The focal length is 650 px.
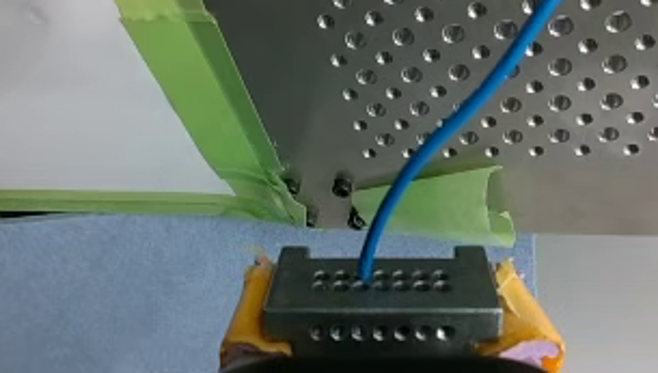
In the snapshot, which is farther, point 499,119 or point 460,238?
point 460,238

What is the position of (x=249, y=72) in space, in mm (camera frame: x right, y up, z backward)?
(-36, 52, -301)

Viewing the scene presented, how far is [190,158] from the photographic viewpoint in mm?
370

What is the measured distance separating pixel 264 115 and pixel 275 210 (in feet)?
0.268

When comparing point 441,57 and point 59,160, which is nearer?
point 441,57

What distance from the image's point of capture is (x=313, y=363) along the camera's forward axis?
85 mm

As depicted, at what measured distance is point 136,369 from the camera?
55.1 centimetres

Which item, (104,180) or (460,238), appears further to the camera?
(104,180)

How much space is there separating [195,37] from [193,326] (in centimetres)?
28.5

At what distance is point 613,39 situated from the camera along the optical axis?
0.244m

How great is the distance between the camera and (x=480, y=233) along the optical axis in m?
0.351

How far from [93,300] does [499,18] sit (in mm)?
387

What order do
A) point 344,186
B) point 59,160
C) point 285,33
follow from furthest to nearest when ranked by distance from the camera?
point 59,160 > point 344,186 > point 285,33

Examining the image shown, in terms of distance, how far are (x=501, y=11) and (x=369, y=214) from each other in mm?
149

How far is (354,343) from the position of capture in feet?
0.379

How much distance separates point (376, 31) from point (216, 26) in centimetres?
7.0

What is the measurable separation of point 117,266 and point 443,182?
0.266 metres

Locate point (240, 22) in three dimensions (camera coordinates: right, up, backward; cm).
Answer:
(-3.7, 6.9, -27.8)

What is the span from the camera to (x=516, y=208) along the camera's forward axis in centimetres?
34.0

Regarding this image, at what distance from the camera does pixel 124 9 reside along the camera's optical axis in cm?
28.8

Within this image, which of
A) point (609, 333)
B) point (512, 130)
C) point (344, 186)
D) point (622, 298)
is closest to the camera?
point (512, 130)

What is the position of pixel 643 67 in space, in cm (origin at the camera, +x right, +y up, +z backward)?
(12.4, 4.7, -25.1)

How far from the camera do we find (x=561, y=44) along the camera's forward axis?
0.250 metres
